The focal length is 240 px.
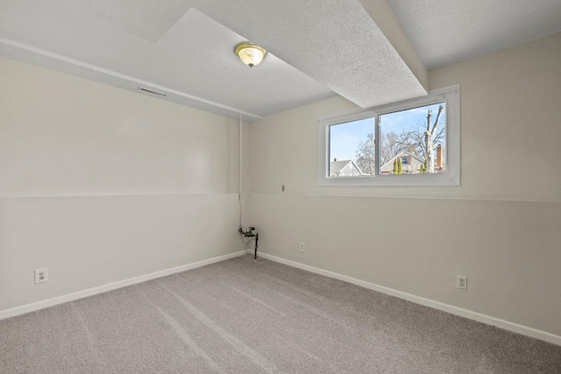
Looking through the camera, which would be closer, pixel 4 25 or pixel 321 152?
pixel 4 25

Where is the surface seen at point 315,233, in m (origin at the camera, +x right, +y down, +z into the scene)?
(0.50, 0.67, 3.52)

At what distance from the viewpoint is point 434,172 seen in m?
2.62

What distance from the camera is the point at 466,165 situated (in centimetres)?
239

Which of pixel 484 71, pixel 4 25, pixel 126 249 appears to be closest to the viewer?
pixel 4 25

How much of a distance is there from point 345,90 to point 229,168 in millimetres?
2553

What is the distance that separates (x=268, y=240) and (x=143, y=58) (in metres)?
3.03

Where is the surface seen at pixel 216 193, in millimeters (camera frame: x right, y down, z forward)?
(-1084, 105, 4160)

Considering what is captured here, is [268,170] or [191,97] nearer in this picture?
[191,97]

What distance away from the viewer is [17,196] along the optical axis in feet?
7.82

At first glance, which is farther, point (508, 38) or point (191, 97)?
point (191, 97)

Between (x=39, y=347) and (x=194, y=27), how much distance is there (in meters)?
2.73

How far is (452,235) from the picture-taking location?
239 centimetres

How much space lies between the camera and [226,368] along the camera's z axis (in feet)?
5.41

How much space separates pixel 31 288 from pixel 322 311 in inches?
113

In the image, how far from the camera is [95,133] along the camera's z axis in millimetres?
2865

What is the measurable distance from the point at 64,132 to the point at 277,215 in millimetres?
2882

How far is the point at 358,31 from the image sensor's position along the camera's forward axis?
5.08 feet

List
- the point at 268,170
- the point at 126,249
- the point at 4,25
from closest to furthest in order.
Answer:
1. the point at 4,25
2. the point at 126,249
3. the point at 268,170

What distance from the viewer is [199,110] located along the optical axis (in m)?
3.90

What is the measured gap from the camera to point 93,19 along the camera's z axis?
183cm

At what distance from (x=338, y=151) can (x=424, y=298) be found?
2046mm

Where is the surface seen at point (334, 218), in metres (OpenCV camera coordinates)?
(0.73, 0.43, 3.30)
